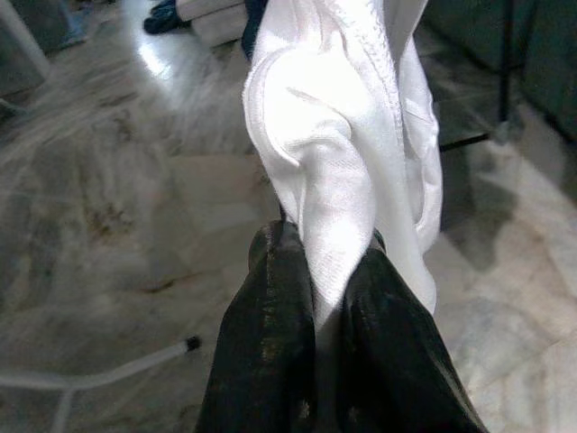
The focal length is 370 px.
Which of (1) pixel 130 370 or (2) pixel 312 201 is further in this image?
(1) pixel 130 370

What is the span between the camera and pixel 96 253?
1.022m

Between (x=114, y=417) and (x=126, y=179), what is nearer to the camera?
(x=114, y=417)

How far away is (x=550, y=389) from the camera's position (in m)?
0.642

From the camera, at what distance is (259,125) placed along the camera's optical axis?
0.077 metres

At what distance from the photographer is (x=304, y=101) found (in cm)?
7.8

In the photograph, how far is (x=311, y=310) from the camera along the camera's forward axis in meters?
0.061

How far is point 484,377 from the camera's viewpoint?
2.194 feet

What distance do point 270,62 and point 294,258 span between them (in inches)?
1.72

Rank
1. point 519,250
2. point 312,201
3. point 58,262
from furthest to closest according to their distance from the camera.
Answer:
point 58,262, point 519,250, point 312,201

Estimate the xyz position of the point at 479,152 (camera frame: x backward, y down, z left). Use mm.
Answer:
(-985, -172, -509)

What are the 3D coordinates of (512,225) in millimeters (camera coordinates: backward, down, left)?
(-854, 21, -520)

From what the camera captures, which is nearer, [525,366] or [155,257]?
[525,366]

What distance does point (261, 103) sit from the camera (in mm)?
77

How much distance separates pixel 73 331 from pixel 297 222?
3.334 ft

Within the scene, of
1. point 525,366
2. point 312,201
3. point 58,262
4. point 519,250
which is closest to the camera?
point 312,201

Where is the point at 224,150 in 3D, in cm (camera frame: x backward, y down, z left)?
(-119.1, -21.5, 22.0)

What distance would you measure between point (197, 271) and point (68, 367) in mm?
365

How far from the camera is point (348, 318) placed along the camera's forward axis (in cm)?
6.2

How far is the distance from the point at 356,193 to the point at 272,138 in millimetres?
21

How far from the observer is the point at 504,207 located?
879 millimetres

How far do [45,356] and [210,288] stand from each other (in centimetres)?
42.7

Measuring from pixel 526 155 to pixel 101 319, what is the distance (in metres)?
1.165
